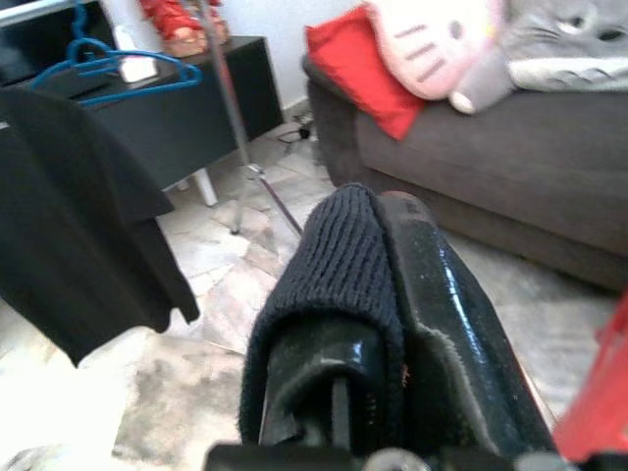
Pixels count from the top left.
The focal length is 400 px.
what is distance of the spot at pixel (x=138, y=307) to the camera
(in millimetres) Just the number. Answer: 929
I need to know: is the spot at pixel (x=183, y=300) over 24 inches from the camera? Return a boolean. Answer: True
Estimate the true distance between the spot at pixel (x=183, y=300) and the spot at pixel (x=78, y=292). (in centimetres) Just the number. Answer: 22.8
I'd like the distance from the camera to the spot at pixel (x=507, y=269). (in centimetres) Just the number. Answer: 109.8
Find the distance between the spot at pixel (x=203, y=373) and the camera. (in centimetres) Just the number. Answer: 100.2
